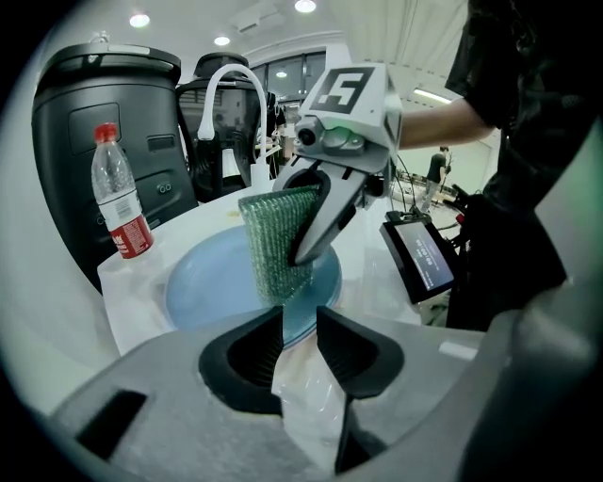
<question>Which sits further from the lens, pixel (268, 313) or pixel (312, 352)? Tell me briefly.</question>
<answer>The farther one is pixel (312, 352).</answer>
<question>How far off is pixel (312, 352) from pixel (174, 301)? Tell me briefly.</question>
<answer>It comes to 17.5 centimeters.</answer>
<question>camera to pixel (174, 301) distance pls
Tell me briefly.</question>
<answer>The camera is 13.5 centimeters from pixel (174, 301).</answer>
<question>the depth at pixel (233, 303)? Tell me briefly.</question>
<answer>Depth: 16.8 centimeters.</answer>
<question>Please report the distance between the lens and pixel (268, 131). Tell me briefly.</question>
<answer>That's 164.1 centimeters.</answer>
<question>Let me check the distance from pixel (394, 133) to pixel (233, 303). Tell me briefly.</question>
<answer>Around 25.6 centimeters, point to point.</answer>
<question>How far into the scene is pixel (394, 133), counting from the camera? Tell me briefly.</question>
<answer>Looks like 9.3 centimeters.</answer>
